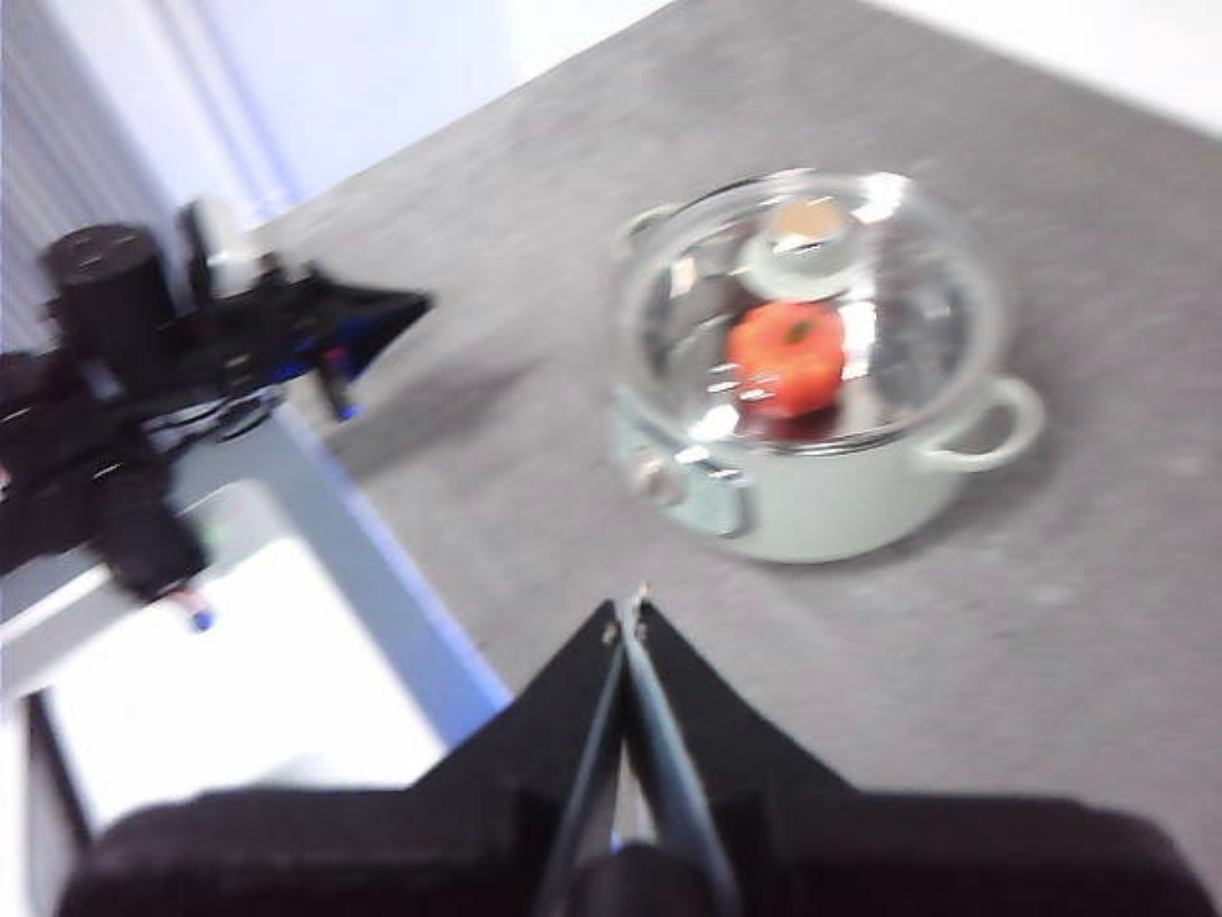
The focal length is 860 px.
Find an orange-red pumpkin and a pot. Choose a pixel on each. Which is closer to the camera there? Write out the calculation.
Orange-red pumpkin: pixel (787, 358), depth ~ 55.1 cm
Pot: pixel (823, 497), depth ~ 48.8 cm
Comparison: 48.8 < 55.1
Closer to the camera: pot
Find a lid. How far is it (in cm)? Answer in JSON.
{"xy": [810, 289], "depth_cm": 49.5}
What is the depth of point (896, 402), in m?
0.611
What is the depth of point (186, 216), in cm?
52.1
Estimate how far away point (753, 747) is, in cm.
8.7
